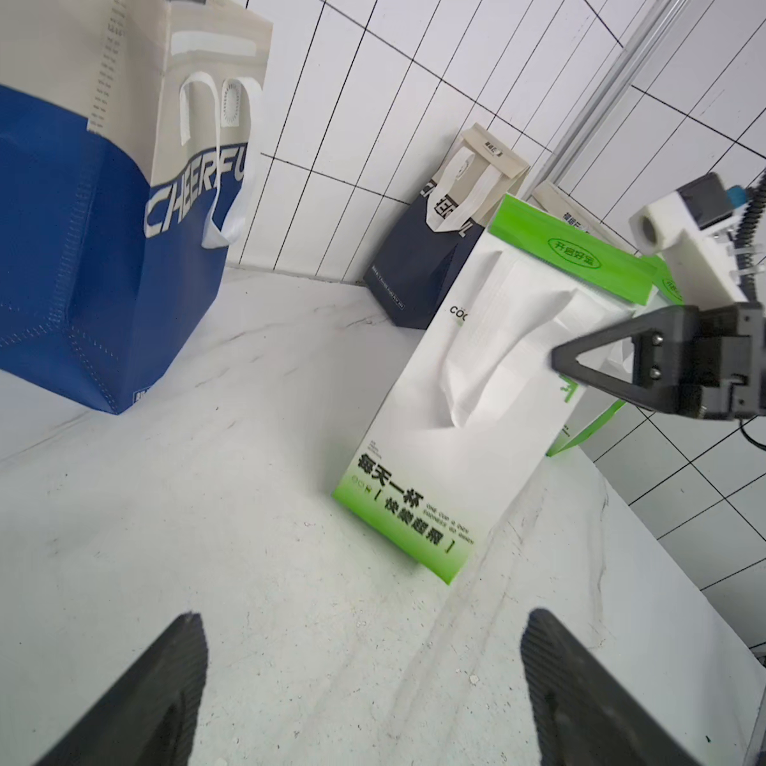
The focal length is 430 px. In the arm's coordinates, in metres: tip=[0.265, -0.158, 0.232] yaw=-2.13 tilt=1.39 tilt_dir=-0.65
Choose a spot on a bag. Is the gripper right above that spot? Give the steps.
Bag: at (455, 412)
Where the gripper would land: below the image
Error right in the image ≈ 0.130 m
Error up in the image ≈ 0.204 m
Image right, in the arm's axes = (cos(yaw), sin(yaw)) = (cos(-2.13), sin(-2.13)) = (-0.531, -0.848)
Image up, in the arm's axes = (-sin(yaw), cos(yaw)) = (0.848, -0.531)
Move = error right × image right + error up × image up = 0.130 × (-0.531, -0.848) + 0.204 × (0.848, -0.531) = (0.104, -0.219) m
Goal = tip + move = (0.265, -0.158) + (0.104, -0.219) = (0.369, -0.377) m
Distance to move = √(0.104² + (-0.219)²) = 0.242 m
Lined up (within 0.02 m)? 0.242 ≥ 0.02, so no
